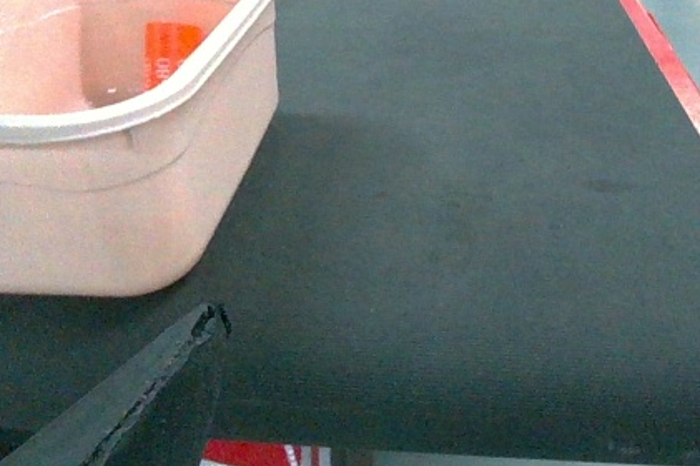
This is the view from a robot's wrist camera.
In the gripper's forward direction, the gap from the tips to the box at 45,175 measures 222 mm.
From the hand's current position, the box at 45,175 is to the left.
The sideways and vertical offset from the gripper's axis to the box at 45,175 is 213 mm left and 106 mm down.
